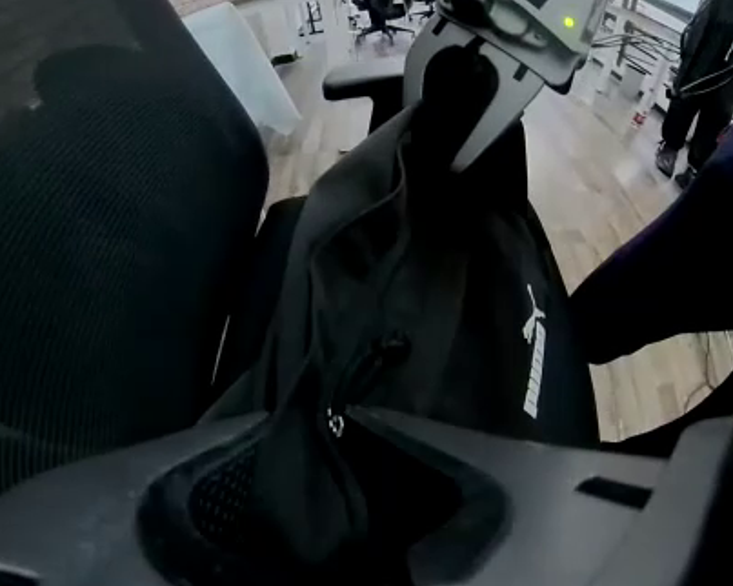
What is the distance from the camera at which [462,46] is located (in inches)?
5.92

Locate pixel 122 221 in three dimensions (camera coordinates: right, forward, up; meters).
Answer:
(-0.172, 0.145, 0.051)

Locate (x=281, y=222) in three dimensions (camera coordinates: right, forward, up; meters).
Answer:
(-0.126, 0.390, 0.106)

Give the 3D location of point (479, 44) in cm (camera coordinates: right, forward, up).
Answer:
(8.6, 14.7, 16.7)

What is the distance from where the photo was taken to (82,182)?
113 mm

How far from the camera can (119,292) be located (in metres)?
0.146

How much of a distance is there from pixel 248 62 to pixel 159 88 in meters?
0.451

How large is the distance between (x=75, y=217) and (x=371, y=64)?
373mm

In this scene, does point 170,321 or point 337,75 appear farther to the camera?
point 337,75

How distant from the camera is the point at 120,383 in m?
0.146

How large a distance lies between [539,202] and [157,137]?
4.681ft

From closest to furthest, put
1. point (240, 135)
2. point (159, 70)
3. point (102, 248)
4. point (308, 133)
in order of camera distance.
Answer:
point (102, 248) < point (159, 70) < point (240, 135) < point (308, 133)

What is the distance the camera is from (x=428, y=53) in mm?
164

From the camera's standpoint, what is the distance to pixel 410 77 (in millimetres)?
187

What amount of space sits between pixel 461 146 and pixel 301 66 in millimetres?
2640

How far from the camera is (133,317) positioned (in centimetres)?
15.9

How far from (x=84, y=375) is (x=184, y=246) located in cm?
13.5

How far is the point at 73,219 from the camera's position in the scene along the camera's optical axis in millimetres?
109

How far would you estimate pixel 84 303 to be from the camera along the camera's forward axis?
12.0 centimetres

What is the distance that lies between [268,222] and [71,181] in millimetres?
297

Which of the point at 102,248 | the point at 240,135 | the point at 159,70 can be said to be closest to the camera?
the point at 102,248

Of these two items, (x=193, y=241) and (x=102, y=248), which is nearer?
(x=102, y=248)

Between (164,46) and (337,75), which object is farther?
(337,75)
